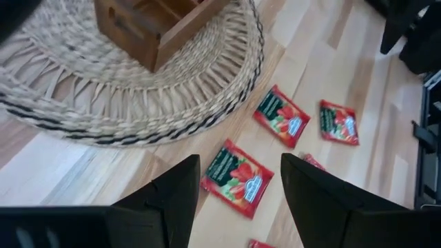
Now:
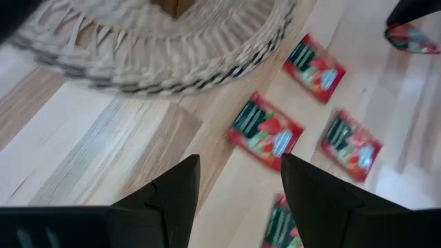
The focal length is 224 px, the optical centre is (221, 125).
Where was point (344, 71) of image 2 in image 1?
[308, 119]
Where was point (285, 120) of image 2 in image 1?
[256, 167]
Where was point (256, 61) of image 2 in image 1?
[228, 111]
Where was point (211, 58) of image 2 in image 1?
[186, 109]
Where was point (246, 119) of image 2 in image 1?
[219, 167]
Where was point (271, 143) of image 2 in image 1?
[243, 190]
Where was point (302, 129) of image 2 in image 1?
[271, 174]
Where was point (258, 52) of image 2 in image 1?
[230, 102]
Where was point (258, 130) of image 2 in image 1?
[230, 177]
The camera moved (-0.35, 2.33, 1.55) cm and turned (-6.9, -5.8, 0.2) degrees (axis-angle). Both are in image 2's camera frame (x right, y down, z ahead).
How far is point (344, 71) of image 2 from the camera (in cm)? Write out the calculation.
In image 1: (308, 119)
Lens distortion: small
Without the rotation = (308, 119) rotated by (6.9, 5.8, -0.2) degrees = (336, 90)
Parallax in y = 90 - 71 = 19 px
Pixels from centre = 90 - 125 = -35 px
Depth = (focal length · move down - pixels from centre · move ahead) / parallax = (224 · 2.33 - (-35) · 1.55) / 19 = (521.92 - (-54.25)) / 19 = 576.17 / 19 = 30.3 cm
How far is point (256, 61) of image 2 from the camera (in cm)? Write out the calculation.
In image 1: (228, 111)
Lens distortion: small
Without the rotation = (228, 111) rotated by (6.9, 5.8, -0.2) degrees = (251, 83)
Parallax in y = 83 - 61 = 22 px
Pixels from centre = 83 - 125 = -42 px
Depth = (focal length · move down - pixels from centre · move ahead) / parallax = (224 · 2.33 - (-42) · 1.55) / 22 = (521.92 - (-65.1)) / 22 = 587.02 / 22 = 26.7 cm
